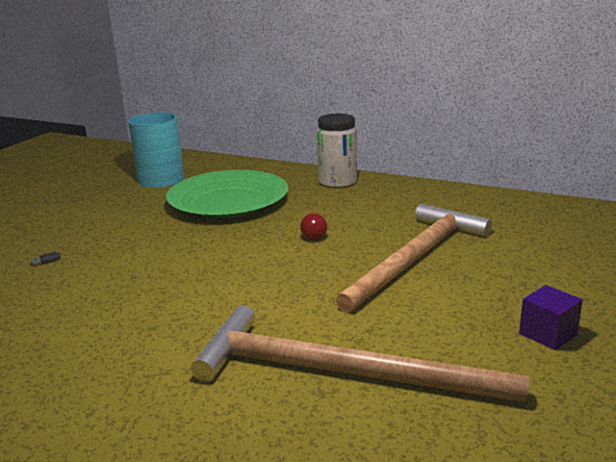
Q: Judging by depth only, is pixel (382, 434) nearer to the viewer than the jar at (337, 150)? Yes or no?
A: yes
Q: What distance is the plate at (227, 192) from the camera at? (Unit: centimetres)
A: 116.5 cm, roughly.
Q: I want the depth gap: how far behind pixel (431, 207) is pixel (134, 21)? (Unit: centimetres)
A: Around 66.5 cm, I think.
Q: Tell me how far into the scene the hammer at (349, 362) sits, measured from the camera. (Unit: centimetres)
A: The depth is 68.4 cm.
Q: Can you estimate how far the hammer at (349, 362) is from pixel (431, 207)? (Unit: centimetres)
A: approx 39.9 cm
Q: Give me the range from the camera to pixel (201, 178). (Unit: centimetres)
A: It's roughly 118.9 cm from the lens.
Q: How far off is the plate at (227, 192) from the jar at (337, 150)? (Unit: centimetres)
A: Just about 20.1 cm.
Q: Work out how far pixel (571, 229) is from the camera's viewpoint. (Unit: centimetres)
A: It's about 99.0 cm away.
